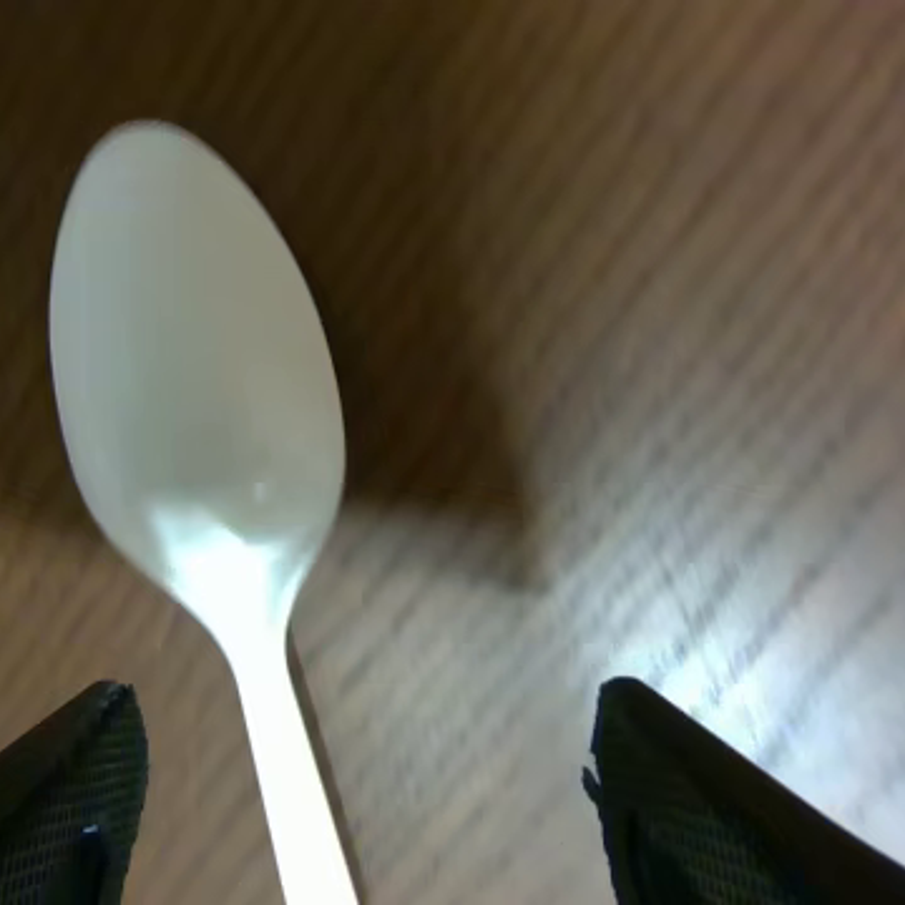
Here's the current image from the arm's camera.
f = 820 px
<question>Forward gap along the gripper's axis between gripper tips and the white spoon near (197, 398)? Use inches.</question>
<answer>1 inch</answer>
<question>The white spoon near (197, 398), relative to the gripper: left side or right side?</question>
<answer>left</answer>
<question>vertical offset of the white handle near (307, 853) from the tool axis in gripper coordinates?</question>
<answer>down: 1.5 inches</answer>
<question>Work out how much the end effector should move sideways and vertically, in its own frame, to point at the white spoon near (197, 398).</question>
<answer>left: 0.8 inches and up: 1.3 inches</answer>
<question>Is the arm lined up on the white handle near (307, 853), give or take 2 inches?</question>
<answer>yes</answer>
